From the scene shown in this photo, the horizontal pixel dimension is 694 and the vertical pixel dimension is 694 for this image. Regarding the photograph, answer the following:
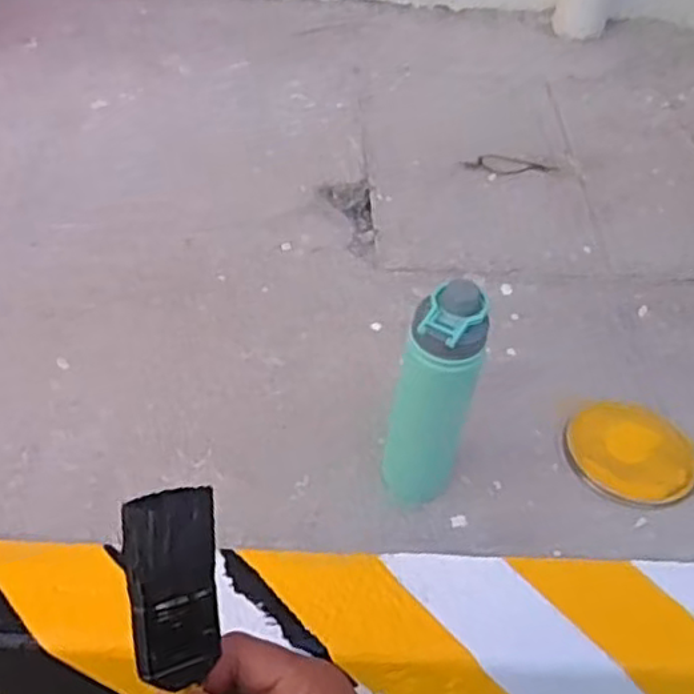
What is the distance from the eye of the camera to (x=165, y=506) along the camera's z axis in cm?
33.2

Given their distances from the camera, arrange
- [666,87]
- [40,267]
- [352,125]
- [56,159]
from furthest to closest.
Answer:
[666,87] > [352,125] > [56,159] > [40,267]

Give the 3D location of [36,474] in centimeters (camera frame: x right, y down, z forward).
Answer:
(-33.6, 13.9, 87.2)

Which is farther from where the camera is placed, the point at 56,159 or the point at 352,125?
the point at 352,125

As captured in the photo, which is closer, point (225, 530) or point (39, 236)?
point (225, 530)

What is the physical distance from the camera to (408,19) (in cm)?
181.1

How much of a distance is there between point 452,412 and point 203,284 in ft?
1.511

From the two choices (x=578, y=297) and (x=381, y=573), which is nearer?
(x=381, y=573)

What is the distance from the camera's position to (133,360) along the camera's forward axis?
1008mm

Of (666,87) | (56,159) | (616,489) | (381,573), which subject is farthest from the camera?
(666,87)

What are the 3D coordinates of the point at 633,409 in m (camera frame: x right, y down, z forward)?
(0.350, 0.077, 1.001)

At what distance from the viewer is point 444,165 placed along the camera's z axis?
54.27 inches

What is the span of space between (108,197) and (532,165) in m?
0.701

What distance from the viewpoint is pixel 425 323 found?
719 millimetres

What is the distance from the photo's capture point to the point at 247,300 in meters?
1.093

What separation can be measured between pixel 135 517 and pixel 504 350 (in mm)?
804

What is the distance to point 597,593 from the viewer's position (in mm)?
817

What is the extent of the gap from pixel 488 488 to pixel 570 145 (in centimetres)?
76.7

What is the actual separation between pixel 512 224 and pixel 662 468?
0.478 m

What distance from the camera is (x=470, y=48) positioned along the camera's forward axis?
1723mm

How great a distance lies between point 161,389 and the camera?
0.972m

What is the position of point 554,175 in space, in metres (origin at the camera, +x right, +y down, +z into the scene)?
(0.348, -0.287, 1.383)

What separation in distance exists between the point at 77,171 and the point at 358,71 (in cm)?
59.8
